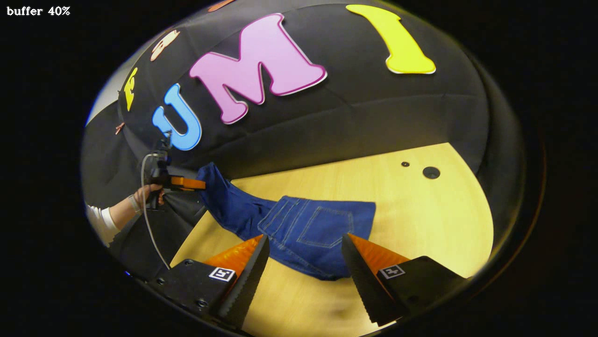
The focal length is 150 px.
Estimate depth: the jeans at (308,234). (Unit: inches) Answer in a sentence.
I'd estimate 12.6 inches.

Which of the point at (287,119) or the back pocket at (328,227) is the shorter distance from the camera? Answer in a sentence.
The back pocket at (328,227) is closer to the camera.

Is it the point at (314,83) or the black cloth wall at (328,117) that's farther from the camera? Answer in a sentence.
I think the black cloth wall at (328,117).

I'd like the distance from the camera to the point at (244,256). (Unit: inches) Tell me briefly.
Roughly 3.8 inches.

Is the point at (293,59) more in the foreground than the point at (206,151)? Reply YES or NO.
YES

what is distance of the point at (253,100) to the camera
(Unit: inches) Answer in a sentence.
It's 14.9 inches away.

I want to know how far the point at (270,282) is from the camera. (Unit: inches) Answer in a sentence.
It's roughly 10.8 inches from the lens.

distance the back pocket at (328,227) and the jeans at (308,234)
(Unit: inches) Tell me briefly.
Around 2.0 inches.

